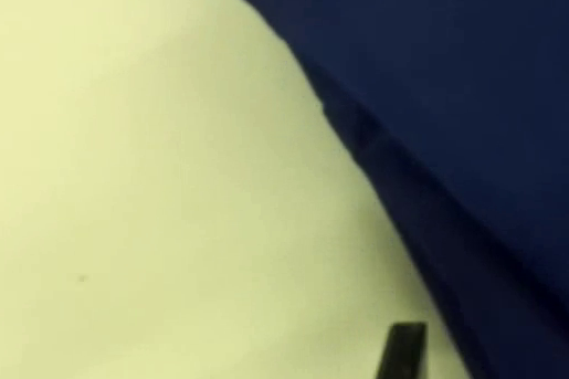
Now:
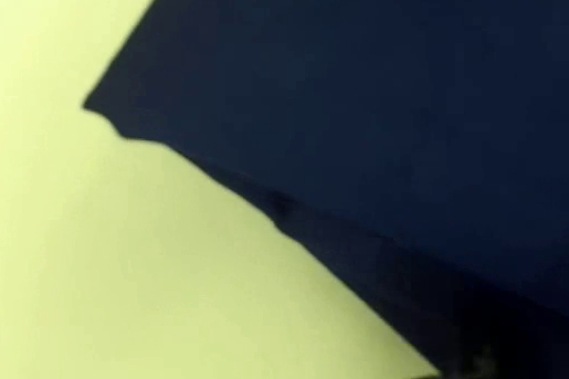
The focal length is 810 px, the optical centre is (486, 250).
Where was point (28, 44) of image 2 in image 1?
out of view
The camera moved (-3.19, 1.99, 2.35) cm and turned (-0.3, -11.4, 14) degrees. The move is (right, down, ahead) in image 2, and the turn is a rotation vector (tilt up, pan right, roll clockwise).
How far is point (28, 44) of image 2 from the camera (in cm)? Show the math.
In image 1: out of view, so can't triangulate
Estimated depth: about 19.6 cm
